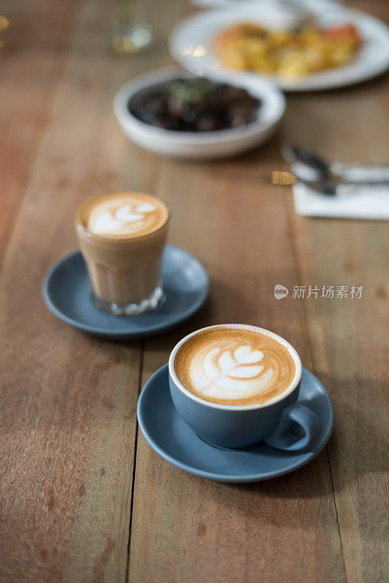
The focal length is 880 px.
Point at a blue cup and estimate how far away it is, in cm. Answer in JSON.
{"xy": [249, 417], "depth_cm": 57.7}
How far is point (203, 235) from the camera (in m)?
0.869
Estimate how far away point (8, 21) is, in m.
1.468
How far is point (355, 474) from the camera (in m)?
0.612
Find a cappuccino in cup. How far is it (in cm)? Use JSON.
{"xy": [240, 388], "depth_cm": 59.5}
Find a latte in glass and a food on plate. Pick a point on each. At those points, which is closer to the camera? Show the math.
Latte in glass: at (124, 249), depth ≈ 70.5 cm
Food on plate: at (286, 49), depth ≈ 124.4 cm
Comparison: 70.5 < 124.4
Answer: latte in glass
